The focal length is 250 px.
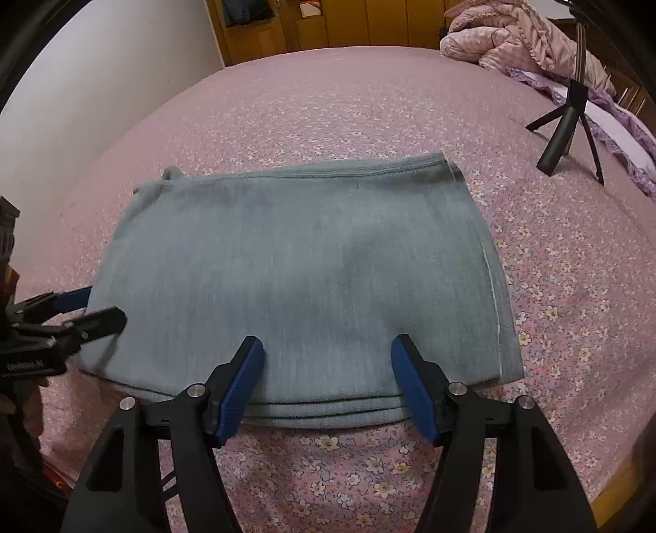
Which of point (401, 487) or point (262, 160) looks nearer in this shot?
point (401, 487)

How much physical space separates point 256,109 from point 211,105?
215 mm

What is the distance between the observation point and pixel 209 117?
1.233 ft

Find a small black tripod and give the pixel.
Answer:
(570, 127)

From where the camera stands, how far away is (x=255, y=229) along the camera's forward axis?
0.158m

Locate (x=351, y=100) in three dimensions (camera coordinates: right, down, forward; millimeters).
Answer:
(39, -264, 304)

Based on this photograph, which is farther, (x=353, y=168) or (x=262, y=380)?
(x=353, y=168)

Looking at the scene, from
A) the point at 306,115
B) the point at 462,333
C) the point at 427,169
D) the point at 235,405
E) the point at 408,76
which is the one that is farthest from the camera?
the point at 408,76

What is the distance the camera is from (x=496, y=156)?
0.656 feet

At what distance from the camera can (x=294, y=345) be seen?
0.394 feet

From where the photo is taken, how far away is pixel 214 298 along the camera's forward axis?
0.137 metres

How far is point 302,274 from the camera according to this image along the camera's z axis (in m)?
0.134

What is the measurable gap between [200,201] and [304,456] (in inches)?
7.74

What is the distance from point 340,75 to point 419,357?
0.574 metres

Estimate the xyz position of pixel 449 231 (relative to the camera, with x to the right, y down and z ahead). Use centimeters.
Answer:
(6.9, -2.6, 12.7)

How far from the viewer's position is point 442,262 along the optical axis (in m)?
0.121

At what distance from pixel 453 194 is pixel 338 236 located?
0.076 meters

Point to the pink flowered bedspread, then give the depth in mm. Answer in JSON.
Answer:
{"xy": [328, 102], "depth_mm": 309}

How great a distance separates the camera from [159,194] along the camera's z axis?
20.0 centimetres
